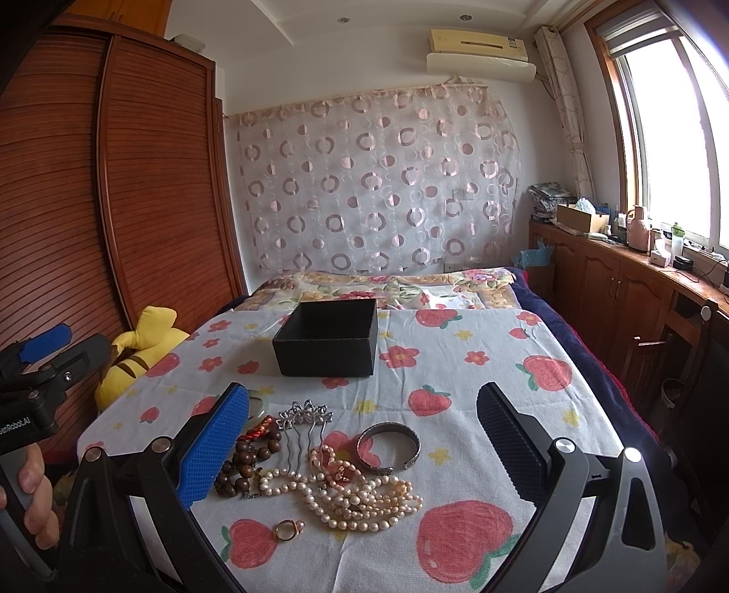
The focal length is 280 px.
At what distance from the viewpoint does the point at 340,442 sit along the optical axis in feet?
0.85

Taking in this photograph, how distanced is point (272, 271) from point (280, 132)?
3.995ft

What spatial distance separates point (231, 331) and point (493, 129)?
7.353 ft

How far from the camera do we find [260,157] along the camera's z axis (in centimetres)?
199.3

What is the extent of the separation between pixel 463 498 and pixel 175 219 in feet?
4.22

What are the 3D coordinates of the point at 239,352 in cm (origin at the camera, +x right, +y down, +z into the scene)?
(-21.0, 7.6, 43.9)

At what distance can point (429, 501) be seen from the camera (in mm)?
188

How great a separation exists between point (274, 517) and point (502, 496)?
192 mm

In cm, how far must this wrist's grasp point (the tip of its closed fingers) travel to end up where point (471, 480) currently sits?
16.2

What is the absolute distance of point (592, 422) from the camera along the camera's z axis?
0.21 meters

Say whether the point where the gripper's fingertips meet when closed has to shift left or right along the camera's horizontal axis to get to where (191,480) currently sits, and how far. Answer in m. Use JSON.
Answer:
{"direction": "left", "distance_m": 0.050}

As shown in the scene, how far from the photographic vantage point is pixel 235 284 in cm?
144.9

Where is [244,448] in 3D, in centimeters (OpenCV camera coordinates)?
(-11.4, 13.6, 22.9)

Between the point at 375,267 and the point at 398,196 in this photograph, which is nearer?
the point at 398,196

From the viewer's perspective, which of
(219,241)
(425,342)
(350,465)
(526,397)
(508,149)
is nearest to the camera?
(350,465)

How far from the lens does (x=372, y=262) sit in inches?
89.33

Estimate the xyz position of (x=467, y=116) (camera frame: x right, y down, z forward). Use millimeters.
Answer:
(800, -1464, 1682)

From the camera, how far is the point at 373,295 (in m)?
1.35

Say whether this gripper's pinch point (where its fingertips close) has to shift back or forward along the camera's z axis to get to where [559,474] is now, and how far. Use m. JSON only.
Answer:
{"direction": "back", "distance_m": 0.080}

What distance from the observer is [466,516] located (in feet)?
0.55

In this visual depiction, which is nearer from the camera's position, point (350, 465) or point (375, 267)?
point (350, 465)

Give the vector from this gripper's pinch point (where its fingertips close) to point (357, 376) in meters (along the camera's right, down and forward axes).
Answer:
(-0.009, 0.052, 0.227)

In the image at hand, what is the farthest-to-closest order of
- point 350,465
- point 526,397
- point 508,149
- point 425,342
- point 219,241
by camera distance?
point 508,149, point 219,241, point 425,342, point 526,397, point 350,465

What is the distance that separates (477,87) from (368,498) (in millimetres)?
2487

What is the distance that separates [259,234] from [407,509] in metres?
2.42

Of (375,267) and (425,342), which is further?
(375,267)

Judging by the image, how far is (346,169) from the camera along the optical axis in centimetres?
198.5
